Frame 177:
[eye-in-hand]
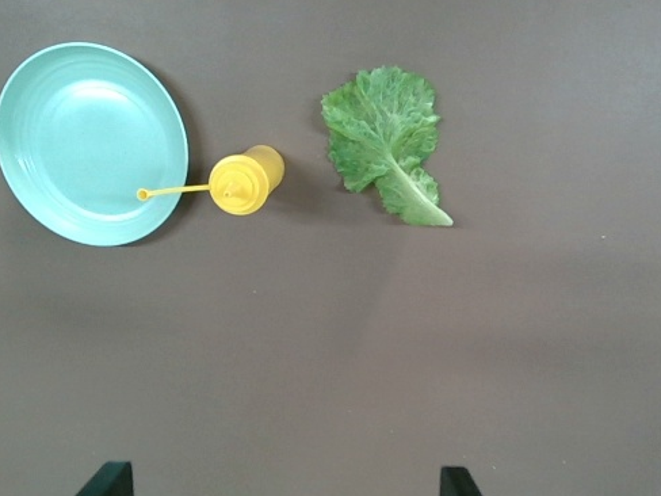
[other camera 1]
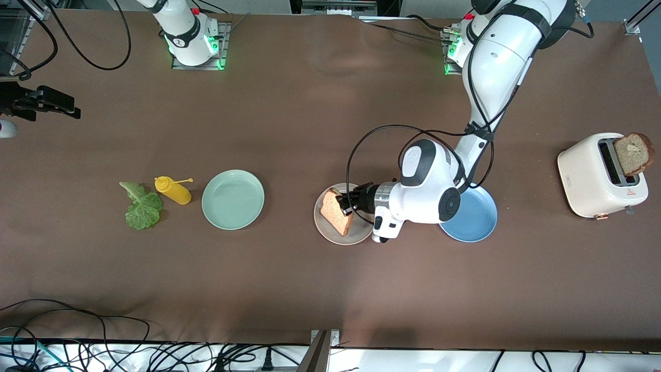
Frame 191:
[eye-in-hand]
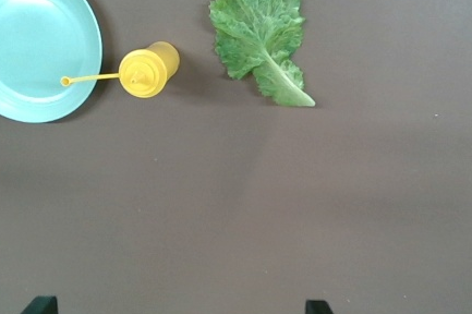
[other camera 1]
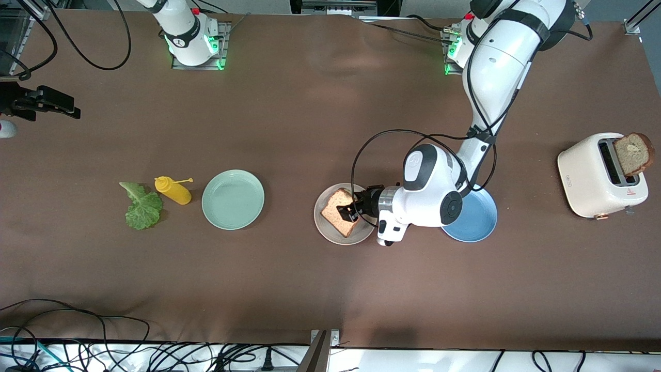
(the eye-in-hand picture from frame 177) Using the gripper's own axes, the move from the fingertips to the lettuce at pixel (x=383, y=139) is 7.1 centimetres right, 16.2 centimetres up and 37.0 centimetres forward.
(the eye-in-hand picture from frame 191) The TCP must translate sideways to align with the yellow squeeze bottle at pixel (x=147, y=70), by 4.9 centimetres left.
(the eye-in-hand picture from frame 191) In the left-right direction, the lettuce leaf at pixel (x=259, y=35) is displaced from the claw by 7.1 centimetres right.
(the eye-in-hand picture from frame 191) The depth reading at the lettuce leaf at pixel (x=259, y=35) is 51.2 centimetres.
